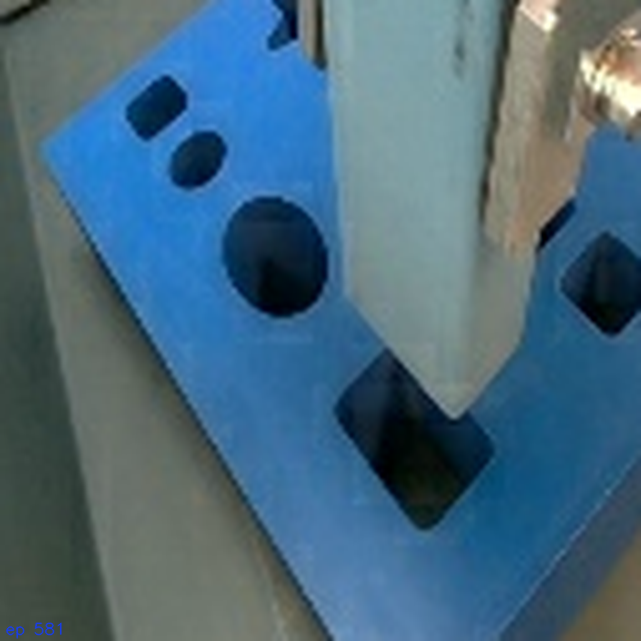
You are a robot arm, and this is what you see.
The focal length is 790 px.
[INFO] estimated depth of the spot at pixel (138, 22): 43.3 cm.
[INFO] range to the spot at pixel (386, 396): 25.5 cm.
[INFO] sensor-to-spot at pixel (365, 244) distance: 18.0 cm.
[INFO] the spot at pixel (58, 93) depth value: 42.0 cm.
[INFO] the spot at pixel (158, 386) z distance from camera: 32.0 cm.
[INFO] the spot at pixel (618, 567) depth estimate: 24.6 cm.
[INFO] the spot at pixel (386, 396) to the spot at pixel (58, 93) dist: 25.3 cm.
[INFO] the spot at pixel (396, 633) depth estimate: 20.4 cm.
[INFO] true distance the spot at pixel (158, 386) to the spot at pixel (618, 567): 17.9 cm.
